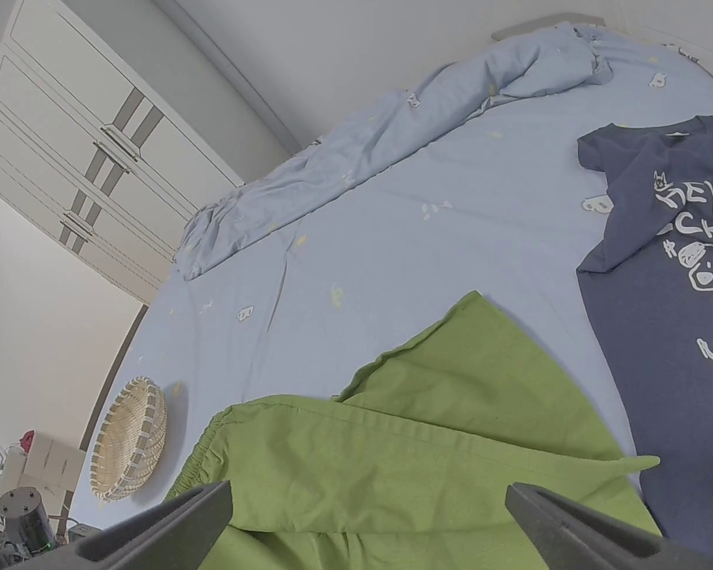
**What's the extra depth of the spot at (213, 199) beyond the spot at (503, 326), in centimeters?**
113.5 centimetres.

**is the camera less than 50 centimetres away from the spot at (122, 157)
Write 1 for yes and 0 for no.**
0

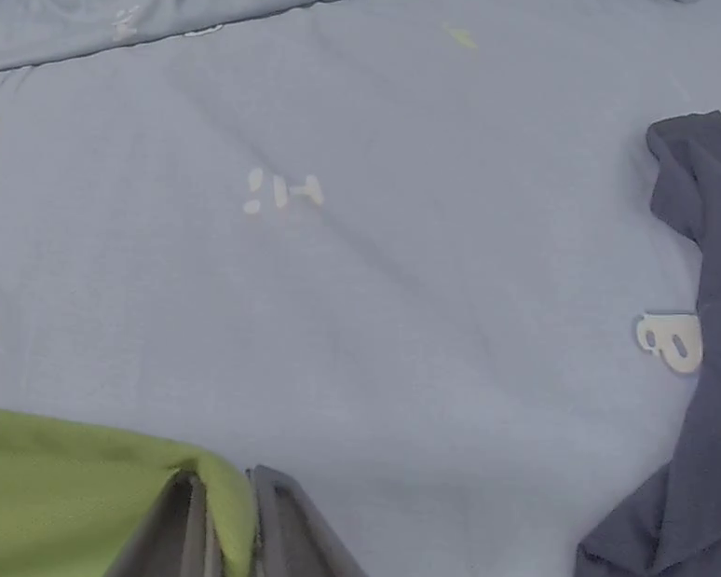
**What's the extra depth of the spot at (274, 271) beyond the spot at (218, 415), in centimeters?**
4.2 centimetres.

**is the camera less than 41 centimetres away from the spot at (419, 427)
Write 1 for yes and 0 for no.**
1

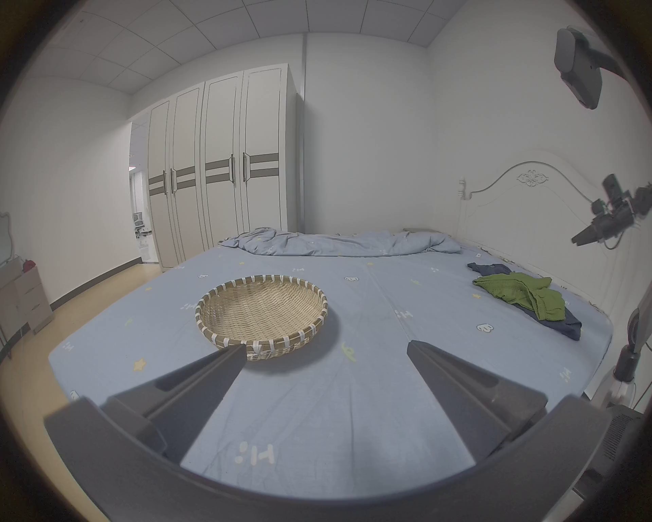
**What's the extra depth of the spot at (202, 189) beyond the spot at (385, 314), in centimeters?**
85.8 centimetres.

**is the camera less than 180 centimetres away from the spot at (255, 245)
Write 1 for yes and 0 for no.**
1

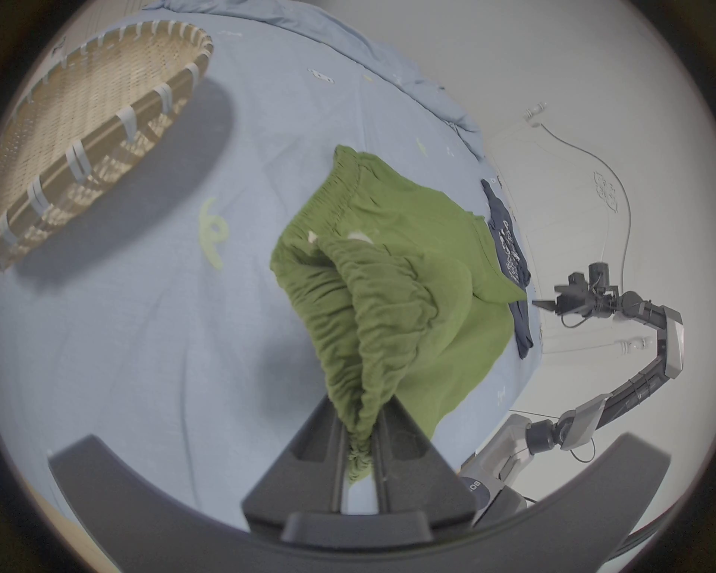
**What's the extra depth of the spot at (369, 218) beyond the spot at (290, 378), in centimeters?**
5.7 centimetres.

**is the camera less than 8 centimetres away from the spot at (257, 262)
Write 1 for yes and 0 for no.**
0

